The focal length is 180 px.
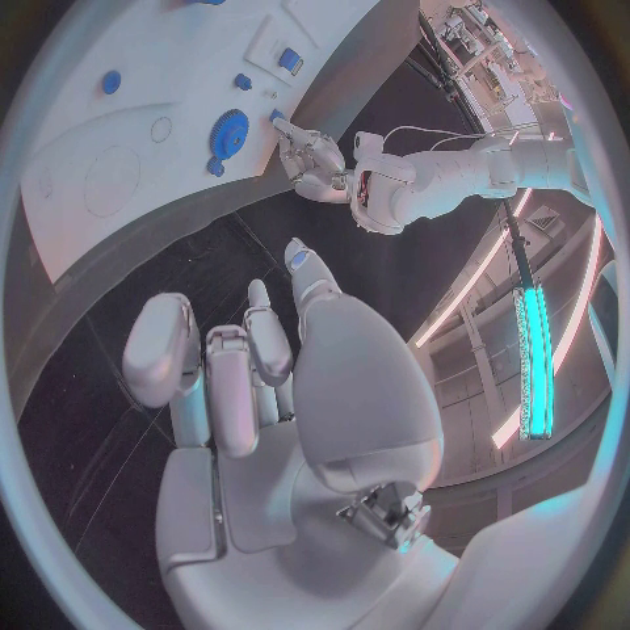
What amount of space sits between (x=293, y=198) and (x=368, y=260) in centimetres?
50.6

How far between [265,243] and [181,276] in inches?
18.14

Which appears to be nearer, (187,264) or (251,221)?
(187,264)

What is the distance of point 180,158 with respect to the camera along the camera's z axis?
0.476 feet

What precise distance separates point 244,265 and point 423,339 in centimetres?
223.6

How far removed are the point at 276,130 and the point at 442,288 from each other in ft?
4.12

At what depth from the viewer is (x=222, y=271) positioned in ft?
2.51

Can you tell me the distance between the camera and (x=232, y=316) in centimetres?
77.0

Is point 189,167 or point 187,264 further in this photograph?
point 187,264

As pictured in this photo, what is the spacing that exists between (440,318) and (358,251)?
5.641 ft

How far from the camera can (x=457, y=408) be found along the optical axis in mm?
2011

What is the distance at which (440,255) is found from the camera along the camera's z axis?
36.84 inches

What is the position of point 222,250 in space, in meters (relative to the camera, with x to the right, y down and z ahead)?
(-0.413, -0.249, 0.769)

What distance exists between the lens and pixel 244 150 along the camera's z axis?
238 millimetres

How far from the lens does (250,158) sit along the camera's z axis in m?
0.27

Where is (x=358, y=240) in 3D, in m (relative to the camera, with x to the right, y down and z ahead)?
(0.284, -0.334, 0.943)

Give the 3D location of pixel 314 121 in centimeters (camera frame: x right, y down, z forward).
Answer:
(1.4, -37.3, 32.9)

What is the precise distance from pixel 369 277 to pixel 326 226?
1.172 ft

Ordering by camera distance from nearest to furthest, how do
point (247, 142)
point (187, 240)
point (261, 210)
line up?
1. point (247, 142)
2. point (187, 240)
3. point (261, 210)

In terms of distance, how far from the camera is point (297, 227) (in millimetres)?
919

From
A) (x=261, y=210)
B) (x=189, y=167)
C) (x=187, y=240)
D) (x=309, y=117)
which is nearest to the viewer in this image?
(x=189, y=167)

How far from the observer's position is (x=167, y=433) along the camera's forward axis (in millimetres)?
446

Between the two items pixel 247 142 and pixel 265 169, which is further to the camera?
pixel 265 169
